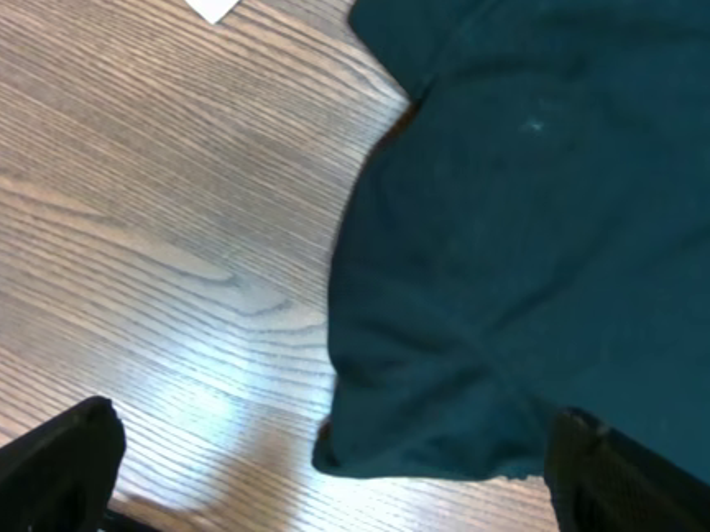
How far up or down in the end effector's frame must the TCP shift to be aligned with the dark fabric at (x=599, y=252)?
down 3.3 inches
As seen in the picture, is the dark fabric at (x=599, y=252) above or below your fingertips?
above
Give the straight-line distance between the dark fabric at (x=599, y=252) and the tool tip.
11.7 inches
